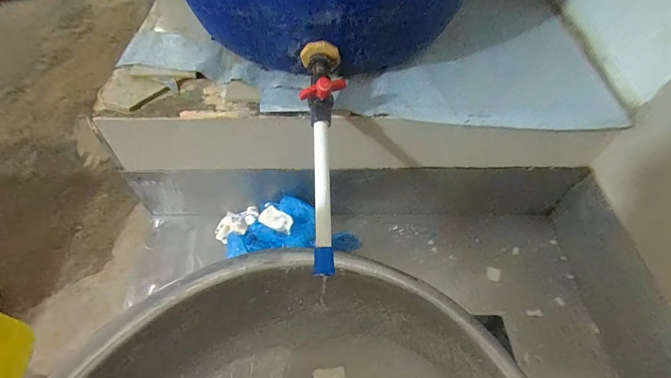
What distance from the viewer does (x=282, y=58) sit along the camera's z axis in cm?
61.2

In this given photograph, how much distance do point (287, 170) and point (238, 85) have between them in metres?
0.179

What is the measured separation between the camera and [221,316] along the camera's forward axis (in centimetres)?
57.5

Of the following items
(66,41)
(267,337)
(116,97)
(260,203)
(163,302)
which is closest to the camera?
(163,302)

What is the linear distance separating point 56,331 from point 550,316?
5.687ft

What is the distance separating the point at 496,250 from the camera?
0.790 metres

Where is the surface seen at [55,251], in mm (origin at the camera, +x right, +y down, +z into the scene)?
(-1323, 295, 1723)

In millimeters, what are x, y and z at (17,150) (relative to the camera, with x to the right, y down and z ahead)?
(-1719, -209, 1975)

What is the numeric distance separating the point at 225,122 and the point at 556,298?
714 mm

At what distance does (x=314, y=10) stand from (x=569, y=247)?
0.704 meters

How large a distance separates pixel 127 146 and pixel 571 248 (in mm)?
896

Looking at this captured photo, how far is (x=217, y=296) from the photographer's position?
545 millimetres

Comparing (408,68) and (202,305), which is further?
(408,68)

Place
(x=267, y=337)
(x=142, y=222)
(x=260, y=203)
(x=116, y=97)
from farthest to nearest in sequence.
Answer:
1. (x=142, y=222)
2. (x=260, y=203)
3. (x=267, y=337)
4. (x=116, y=97)

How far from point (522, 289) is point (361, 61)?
55.3 centimetres

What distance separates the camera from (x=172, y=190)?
0.731m

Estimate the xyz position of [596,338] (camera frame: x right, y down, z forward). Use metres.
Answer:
(0.484, 0.278, 0.676)

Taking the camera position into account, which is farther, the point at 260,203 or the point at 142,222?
the point at 142,222

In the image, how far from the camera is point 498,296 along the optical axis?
0.735m

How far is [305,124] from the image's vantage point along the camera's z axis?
61.8 centimetres

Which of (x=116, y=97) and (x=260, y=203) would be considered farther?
(x=260, y=203)

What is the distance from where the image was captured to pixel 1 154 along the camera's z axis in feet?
6.446

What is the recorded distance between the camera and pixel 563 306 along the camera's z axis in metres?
0.717
